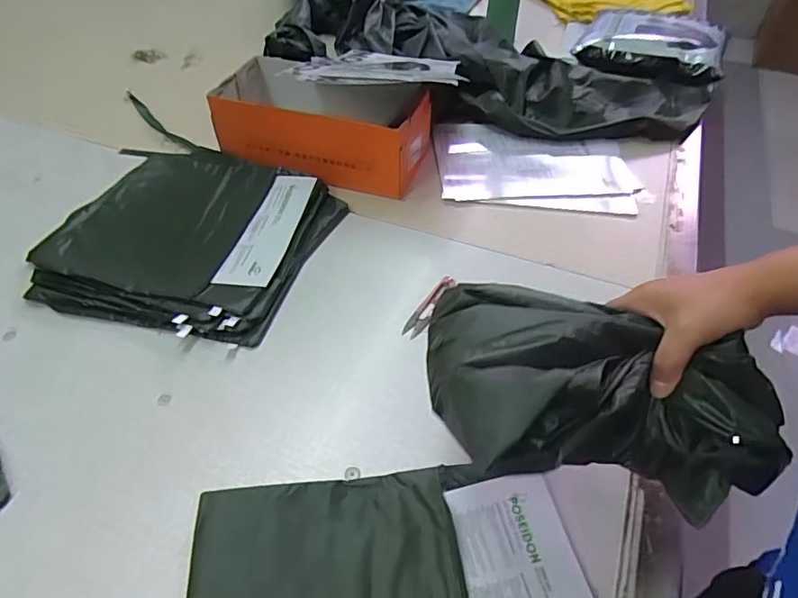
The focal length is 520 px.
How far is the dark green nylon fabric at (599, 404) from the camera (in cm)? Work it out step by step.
Endpoints: (427, 374), (792, 452)
Real span: about 28.4 cm
Span in pixels = sqrt((792 - 427)^2 + (452 - 374)^2) = 373 px
Distance = focal length * real span / span in pixels = 520 * 28.4 / 373 = 39.6 cm
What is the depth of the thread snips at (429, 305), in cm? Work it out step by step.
Endpoints: (451, 277), (409, 338)
Real span: about 9.0 cm
Span in pixels = sqrt((451 - 409)^2 + (338 - 277)^2) = 74 px
Distance = focal length * real span / span in pixels = 520 * 9.0 / 74 = 63.2 cm
